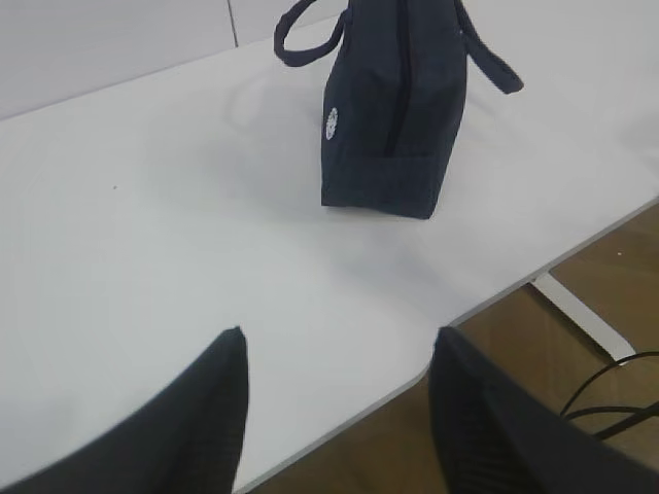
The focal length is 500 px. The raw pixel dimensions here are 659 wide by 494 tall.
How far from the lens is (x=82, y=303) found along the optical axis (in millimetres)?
508

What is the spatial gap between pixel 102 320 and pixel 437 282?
33.1cm

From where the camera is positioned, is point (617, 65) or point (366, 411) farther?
point (617, 65)

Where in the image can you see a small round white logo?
(330, 122)

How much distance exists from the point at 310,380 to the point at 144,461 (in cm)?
39.3

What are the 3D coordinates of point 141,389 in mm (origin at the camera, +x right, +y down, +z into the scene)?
(-164, 140, 447)

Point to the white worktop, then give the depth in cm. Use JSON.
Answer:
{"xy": [135, 258], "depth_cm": 54.3}

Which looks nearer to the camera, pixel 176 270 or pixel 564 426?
pixel 564 426

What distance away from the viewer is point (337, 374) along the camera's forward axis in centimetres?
45.0

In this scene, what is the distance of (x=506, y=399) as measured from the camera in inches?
3.39

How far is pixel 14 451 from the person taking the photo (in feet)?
1.364

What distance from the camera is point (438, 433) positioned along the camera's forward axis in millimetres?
112

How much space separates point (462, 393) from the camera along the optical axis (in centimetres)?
9.5

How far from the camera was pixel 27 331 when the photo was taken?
489 millimetres

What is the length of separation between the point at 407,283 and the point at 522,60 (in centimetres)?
44.5

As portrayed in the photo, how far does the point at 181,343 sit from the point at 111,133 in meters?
0.347

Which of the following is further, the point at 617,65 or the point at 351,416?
the point at 617,65

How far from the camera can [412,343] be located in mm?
467

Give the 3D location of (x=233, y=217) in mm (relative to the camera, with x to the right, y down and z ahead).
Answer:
(-109, -14, 575)
